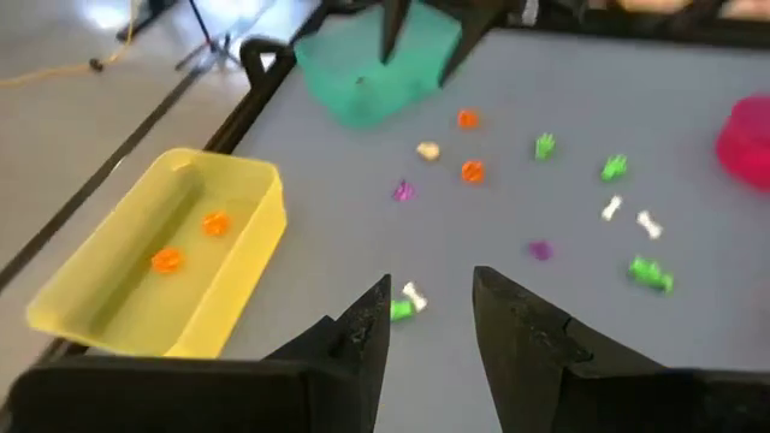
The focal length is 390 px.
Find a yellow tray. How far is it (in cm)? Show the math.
Position in the image: (129, 310)
Edge pixels: (103, 220), (248, 296)
Size in pixels = sqrt((248 - 103)^2 + (296 - 220)^2) = 164 px
Physical size ≈ 13.7 cm
Depth = focal length * physical size / size in pixels = 390 * 13.7 / 164 = 32.6 cm
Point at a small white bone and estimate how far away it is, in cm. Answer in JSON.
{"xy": [645, 221], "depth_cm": 37.2}
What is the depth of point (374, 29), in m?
0.535
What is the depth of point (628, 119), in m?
0.458
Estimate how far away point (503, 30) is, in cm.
58.8
